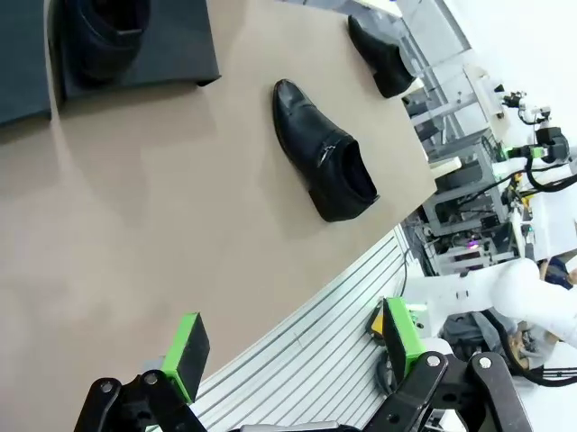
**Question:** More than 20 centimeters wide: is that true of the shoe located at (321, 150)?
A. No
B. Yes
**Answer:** A.

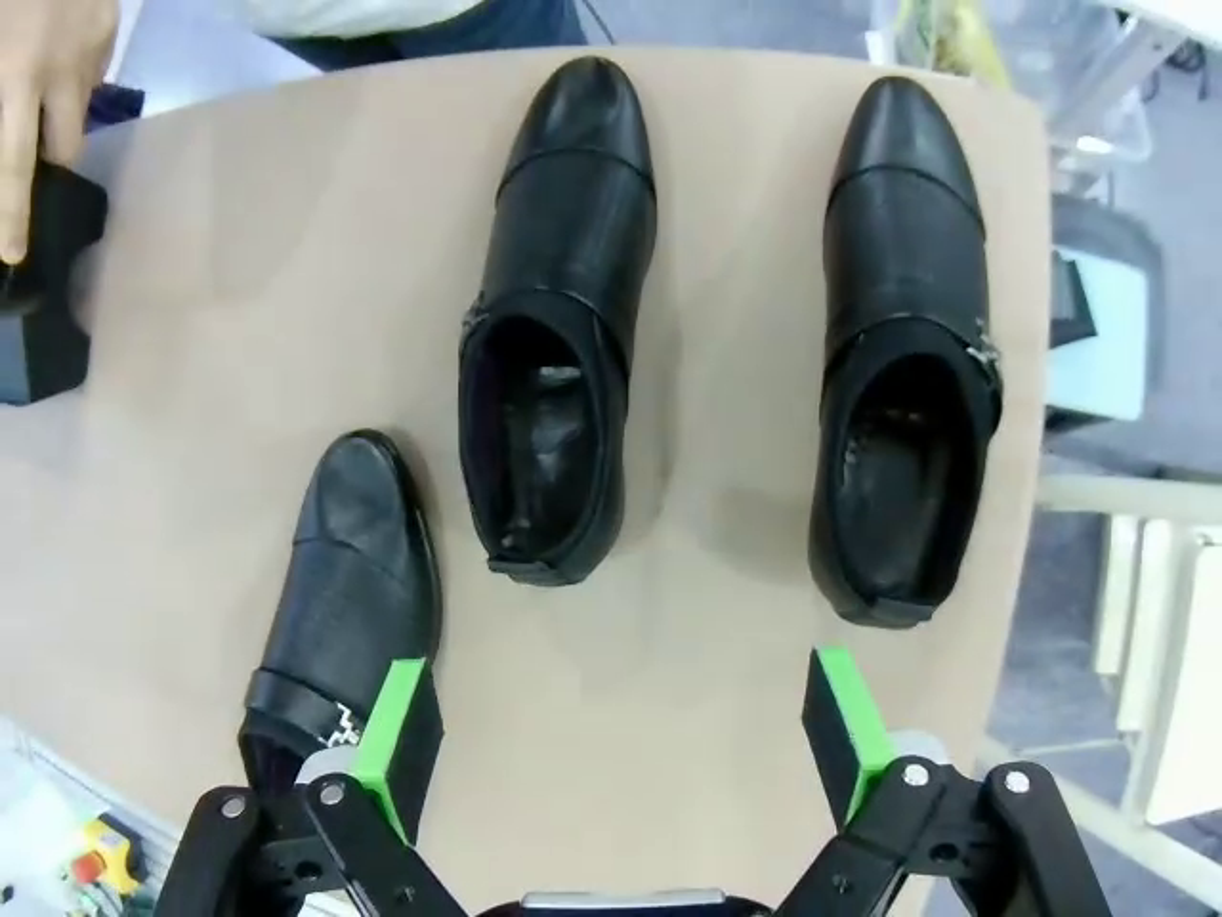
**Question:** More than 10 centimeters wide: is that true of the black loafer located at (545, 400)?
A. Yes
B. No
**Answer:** B.

